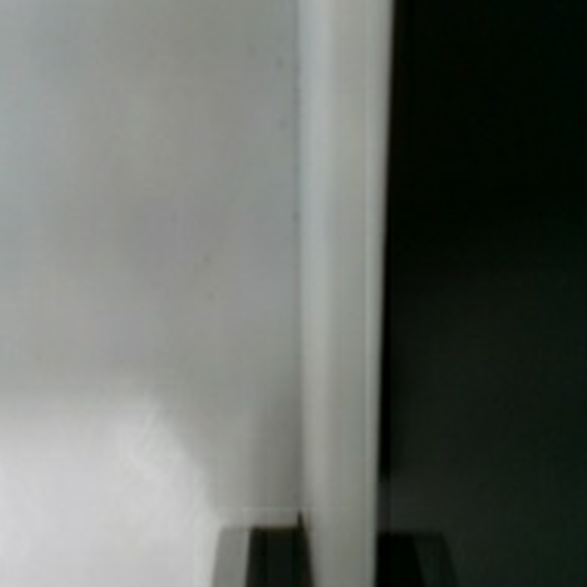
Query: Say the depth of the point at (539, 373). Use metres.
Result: 0.094 m
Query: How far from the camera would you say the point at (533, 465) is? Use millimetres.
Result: 98 mm
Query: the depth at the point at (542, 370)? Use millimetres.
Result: 94 mm
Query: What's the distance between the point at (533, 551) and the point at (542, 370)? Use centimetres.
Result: 2.4 cm
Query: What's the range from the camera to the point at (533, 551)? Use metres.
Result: 0.102 m
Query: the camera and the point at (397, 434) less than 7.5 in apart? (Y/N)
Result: Y
